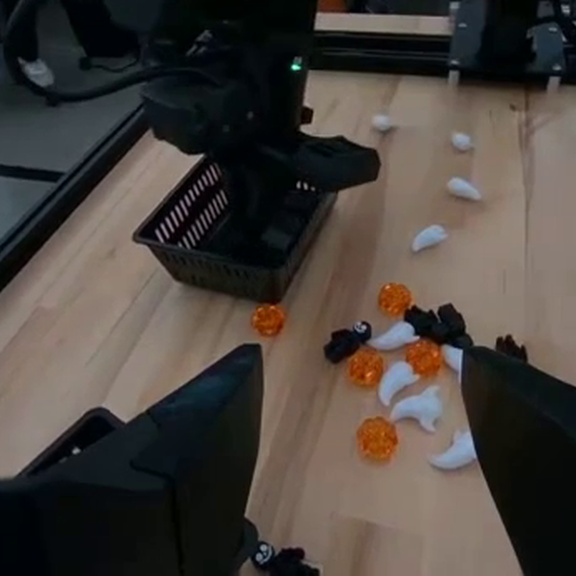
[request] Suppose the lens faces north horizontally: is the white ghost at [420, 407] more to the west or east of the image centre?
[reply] East.
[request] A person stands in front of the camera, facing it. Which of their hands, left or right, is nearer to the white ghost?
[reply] Left.
